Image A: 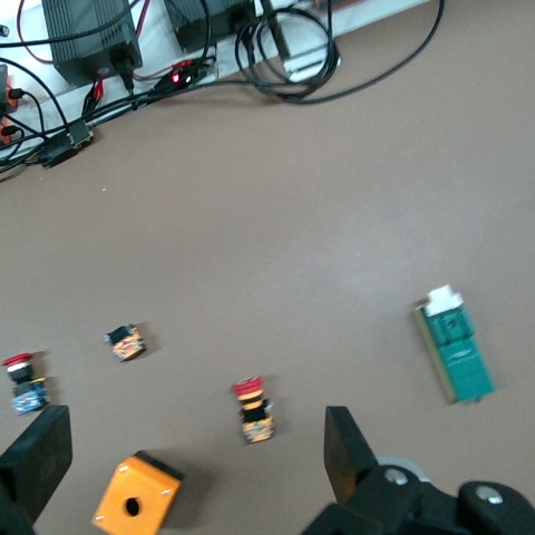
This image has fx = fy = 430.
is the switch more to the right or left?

right

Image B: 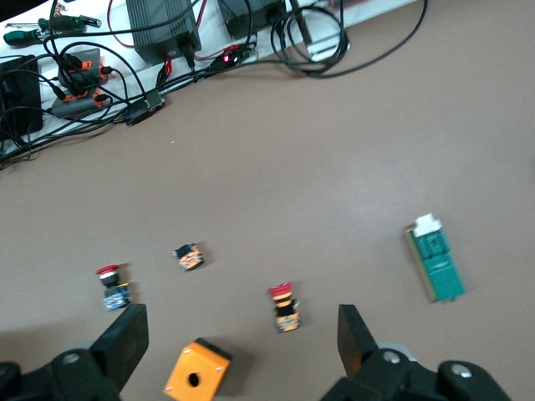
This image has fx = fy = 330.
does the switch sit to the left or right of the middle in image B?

right

